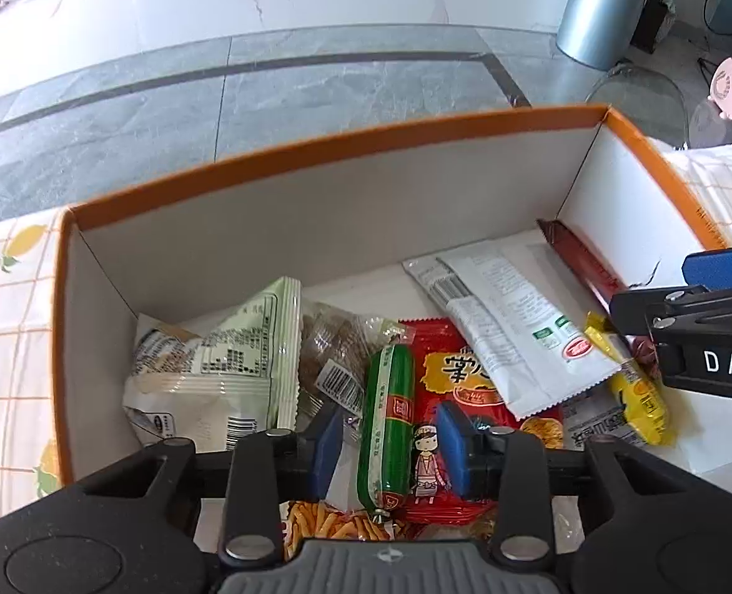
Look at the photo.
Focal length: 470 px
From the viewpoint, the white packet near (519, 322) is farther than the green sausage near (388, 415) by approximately 3.3 centimetres.
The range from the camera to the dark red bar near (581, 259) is 26.9 centimetres.
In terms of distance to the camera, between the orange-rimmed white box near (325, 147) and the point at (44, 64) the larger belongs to the point at (44, 64).
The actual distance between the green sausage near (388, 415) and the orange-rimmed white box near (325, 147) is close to 12.2 centimetres.
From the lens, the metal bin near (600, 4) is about 106.7 centimetres away.
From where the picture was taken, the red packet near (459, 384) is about 22.3 centimetres away.
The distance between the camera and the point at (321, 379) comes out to 21.8 centimetres.
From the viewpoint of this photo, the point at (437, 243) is 29.0 centimetres away.
